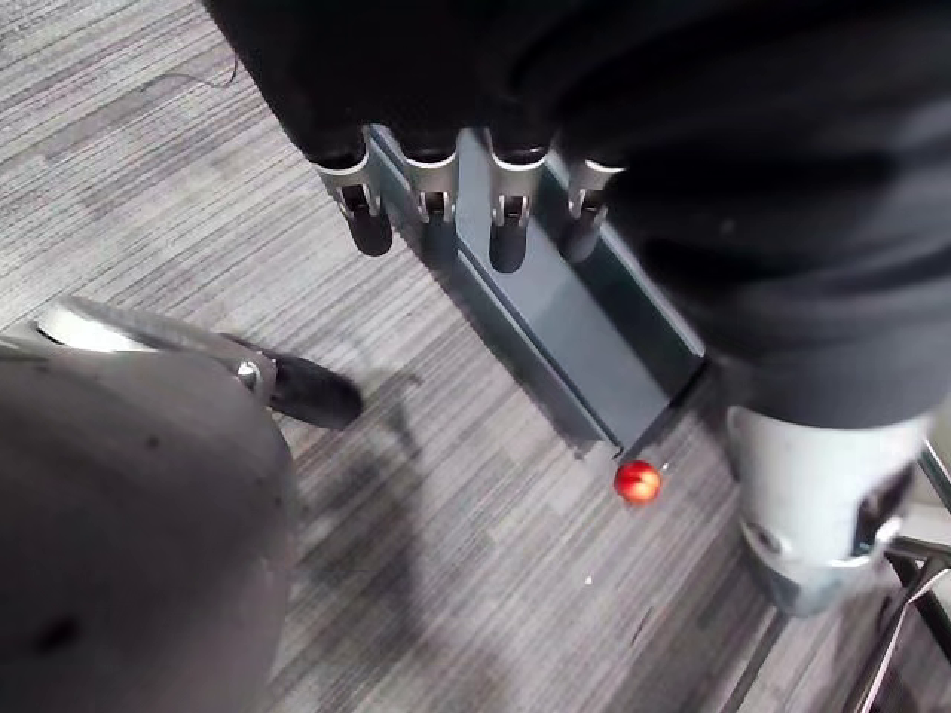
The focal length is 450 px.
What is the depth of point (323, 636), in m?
0.54
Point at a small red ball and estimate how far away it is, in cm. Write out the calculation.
Location: (638, 479)
Opposite edges: (614, 483), (661, 483)
Apparent size = 661 - 614 = 47 px
Actual size ≈ 6.6 cm
Depth = focal length * actual size / apparent size = 450 * 6.6 / 47 = 63.2 cm
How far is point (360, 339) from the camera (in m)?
0.58
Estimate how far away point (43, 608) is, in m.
0.08
